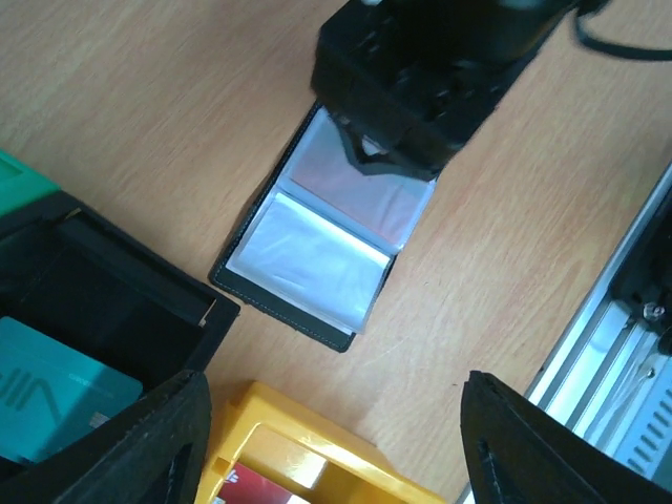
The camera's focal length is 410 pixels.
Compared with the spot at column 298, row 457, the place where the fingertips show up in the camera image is higher.
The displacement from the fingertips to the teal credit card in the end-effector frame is 6.1 inches left, 4.0 inches down and 3.8 inches forward.
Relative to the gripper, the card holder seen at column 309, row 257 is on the left.
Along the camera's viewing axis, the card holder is 10.6 inches out.
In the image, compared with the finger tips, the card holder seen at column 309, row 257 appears higher.
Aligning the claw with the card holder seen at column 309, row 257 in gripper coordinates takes 0.7 inches left and 2.0 inches down.
